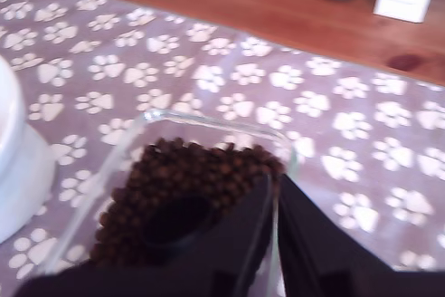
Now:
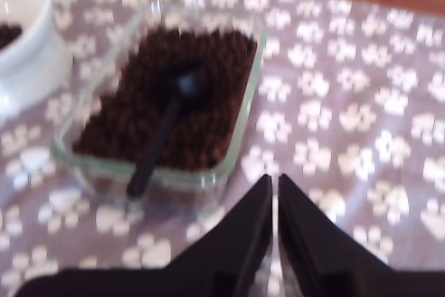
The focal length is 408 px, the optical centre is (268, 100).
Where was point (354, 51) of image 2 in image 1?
[409, 155]
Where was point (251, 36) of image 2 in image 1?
[276, 156]
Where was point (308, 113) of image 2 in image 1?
hidden
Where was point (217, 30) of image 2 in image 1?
[232, 147]
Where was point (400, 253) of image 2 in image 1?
out of view
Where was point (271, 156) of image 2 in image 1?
out of view
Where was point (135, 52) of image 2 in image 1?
[122, 186]
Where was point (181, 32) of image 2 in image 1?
[186, 148]
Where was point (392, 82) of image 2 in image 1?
out of view
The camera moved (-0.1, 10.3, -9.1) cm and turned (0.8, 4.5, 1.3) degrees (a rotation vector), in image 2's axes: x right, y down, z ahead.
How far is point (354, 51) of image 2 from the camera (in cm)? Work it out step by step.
Match in image 1: (409, 155)
Lens distortion: small
With the camera's turn undone = (409, 155) rotated by (-0.8, -4.5, -1.3) degrees = (375, 157)
Parallax in y = 157 - 51 = 106 px
Pixels from centre = 157 - 100 = 57 px
Depth = (focal length * move down - pixels from centre * move ahead) / parallax = (408 * 10.3 - 57 * (-9.1)) / 106 = (4202.4 - (-518.7)) / 106 = 4721.1 / 106 = 44.5 cm
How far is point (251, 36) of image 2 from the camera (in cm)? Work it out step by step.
Match in image 1: (276, 156)
Lens distortion: small
With the camera's turn undone = (276, 156) rotated by (-0.8, -4.5, -1.3) degrees = (245, 162)
Parallax in y = 162 - 36 = 126 px
Pixels from centre = 162 - 100 = 62 px
Depth = (focal length * move down - pixels from centre * move ahead) / parallax = (408 * 10.3 - 62 * (-9.1)) / 126 = (4202.4 - (-564.2)) / 126 = 4766.6 / 126 = 37.8 cm
